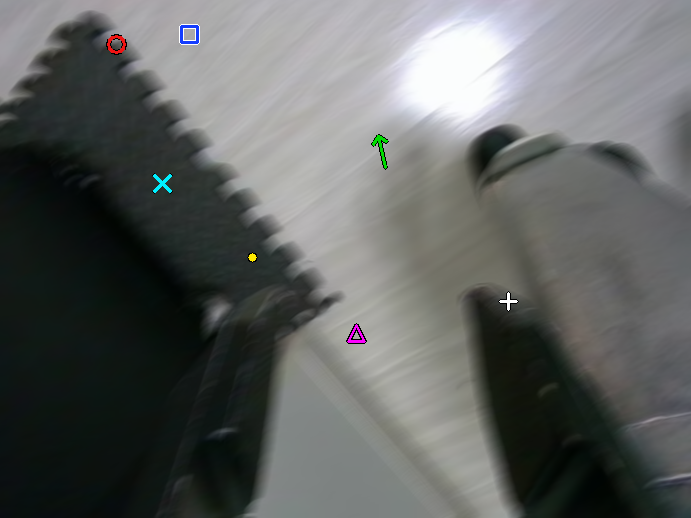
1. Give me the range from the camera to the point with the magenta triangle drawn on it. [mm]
690 millimeters
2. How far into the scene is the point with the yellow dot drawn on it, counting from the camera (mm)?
657 millimeters
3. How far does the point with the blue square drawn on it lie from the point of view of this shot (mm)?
578 millimeters
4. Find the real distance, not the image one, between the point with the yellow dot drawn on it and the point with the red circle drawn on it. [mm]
338 millimeters
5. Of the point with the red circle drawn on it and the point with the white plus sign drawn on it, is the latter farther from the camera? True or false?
False
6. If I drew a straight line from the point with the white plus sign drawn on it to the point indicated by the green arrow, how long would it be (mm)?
526 millimeters
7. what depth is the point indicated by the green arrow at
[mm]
589 millimeters
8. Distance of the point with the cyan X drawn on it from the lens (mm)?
632 millimeters
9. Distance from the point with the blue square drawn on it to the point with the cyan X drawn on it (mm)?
204 millimeters
